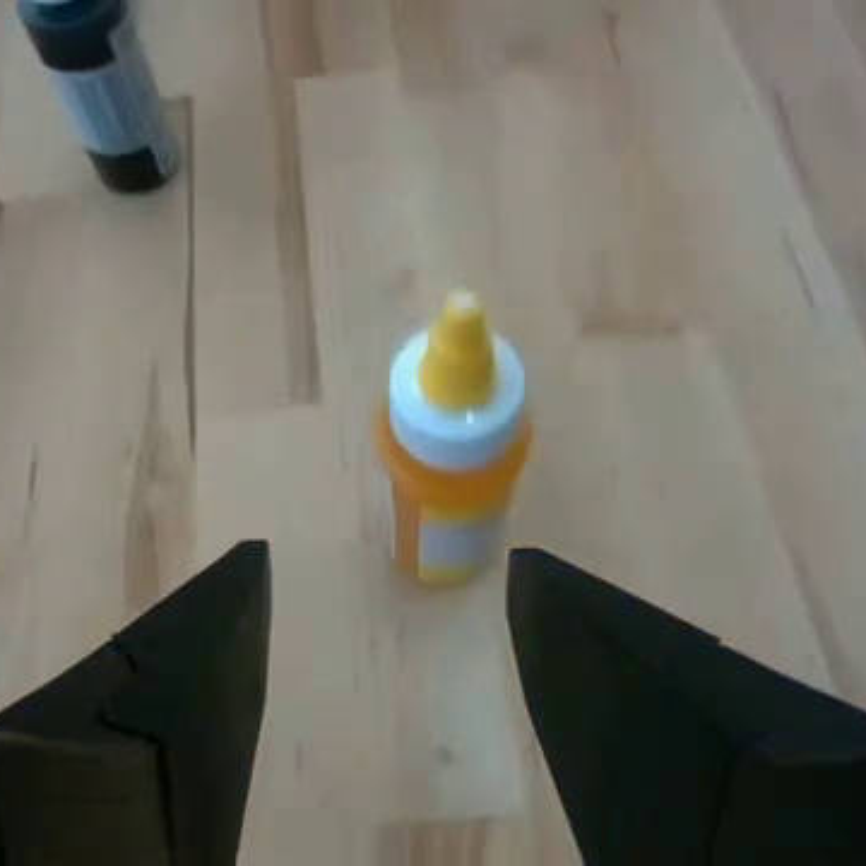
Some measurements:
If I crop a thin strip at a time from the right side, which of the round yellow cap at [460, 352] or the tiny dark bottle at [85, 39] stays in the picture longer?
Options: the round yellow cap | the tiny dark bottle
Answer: the tiny dark bottle
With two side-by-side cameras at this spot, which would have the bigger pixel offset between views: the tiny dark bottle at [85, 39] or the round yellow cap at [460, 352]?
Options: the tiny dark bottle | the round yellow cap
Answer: the round yellow cap
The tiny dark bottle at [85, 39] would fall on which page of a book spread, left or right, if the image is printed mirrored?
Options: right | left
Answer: right
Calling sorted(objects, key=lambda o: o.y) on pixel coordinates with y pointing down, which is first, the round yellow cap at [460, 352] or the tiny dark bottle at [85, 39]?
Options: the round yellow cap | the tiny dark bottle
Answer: the tiny dark bottle
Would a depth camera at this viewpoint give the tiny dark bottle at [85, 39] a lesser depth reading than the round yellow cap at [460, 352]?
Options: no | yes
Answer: no
